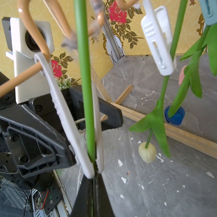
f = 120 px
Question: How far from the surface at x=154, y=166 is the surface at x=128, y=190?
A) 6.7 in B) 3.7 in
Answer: B

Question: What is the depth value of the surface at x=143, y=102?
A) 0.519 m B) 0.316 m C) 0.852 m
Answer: A

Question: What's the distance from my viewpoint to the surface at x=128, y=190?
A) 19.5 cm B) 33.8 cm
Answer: B

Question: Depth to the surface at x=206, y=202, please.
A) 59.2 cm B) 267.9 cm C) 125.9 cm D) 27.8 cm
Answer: D

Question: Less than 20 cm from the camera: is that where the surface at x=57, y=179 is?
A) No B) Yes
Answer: A

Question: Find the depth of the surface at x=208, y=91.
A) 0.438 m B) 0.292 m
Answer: A

